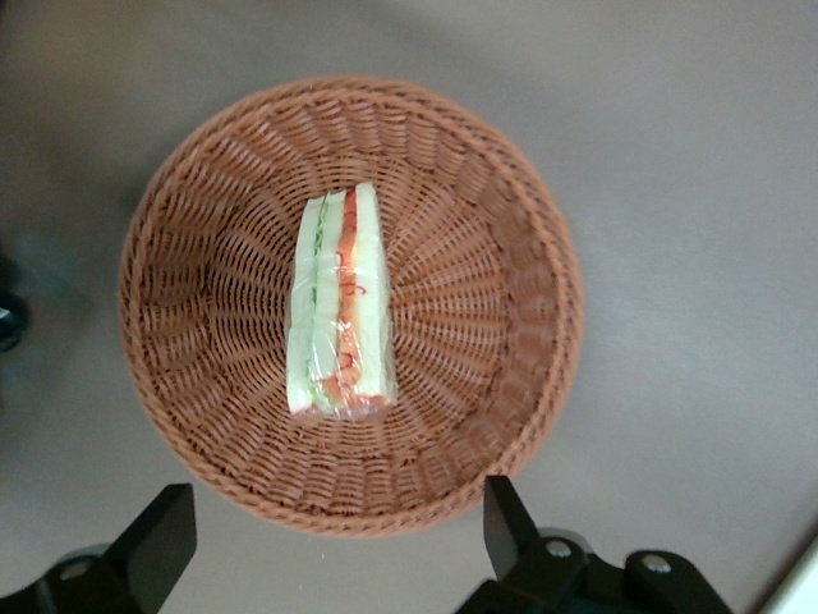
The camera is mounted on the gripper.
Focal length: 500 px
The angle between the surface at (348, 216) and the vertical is 43 deg.
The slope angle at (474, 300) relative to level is 7 deg.
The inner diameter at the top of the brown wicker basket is 27.4 cm.
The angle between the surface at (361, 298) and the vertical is 41 deg.
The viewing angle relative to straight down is 9 deg.
